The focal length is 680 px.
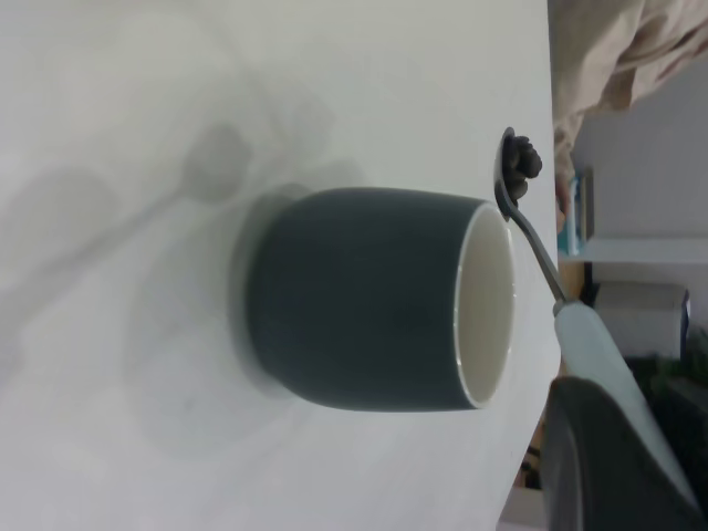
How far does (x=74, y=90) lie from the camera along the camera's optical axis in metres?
0.20

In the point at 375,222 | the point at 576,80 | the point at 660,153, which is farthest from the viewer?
the point at 660,153

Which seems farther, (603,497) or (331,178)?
(331,178)

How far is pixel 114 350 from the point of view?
0.22 m

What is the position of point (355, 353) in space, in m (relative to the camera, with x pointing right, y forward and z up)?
(-0.002, 0.255, -0.030)

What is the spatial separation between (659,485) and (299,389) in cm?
20.6

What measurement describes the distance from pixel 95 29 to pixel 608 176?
68.10 inches

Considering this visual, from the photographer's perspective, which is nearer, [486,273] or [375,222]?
[375,222]

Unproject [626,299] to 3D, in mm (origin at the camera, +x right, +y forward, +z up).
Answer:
(1420, 3659, -137)

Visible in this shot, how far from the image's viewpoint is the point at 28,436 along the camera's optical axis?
0.625ft

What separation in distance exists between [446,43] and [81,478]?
384mm

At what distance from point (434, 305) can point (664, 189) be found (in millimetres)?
1661

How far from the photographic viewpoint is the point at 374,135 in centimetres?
38.1

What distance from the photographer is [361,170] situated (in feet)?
1.21

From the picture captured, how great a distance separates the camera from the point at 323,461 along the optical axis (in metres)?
0.34

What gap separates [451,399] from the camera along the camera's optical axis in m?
0.26

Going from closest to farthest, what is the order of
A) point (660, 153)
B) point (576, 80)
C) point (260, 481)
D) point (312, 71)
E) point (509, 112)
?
point (260, 481)
point (312, 71)
point (509, 112)
point (576, 80)
point (660, 153)

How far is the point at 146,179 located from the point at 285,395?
0.12 metres

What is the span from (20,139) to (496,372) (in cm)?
21.2

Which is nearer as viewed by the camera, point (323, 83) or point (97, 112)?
point (97, 112)

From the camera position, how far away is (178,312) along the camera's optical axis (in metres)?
0.24

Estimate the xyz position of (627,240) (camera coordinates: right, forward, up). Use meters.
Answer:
(0.697, 1.788, 0.087)

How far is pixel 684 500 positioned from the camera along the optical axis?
0.09m
